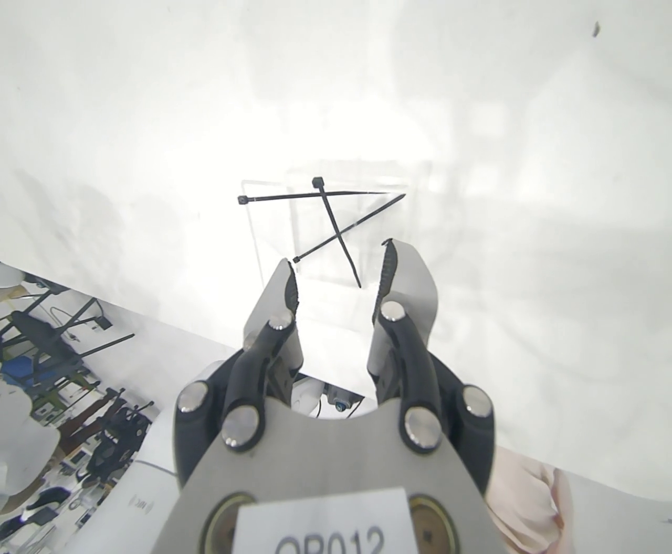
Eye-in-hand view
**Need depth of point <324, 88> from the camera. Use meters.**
Its depth is about 0.130 meters.

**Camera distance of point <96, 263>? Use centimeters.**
The camera is 31.5 centimeters from point <96, 263>.

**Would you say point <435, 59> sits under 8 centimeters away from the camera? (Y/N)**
N

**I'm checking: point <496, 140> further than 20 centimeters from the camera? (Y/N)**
N

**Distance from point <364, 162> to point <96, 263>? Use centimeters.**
About 39.2 centimeters, straight-line.

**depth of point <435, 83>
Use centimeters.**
About 11.4 centimeters.

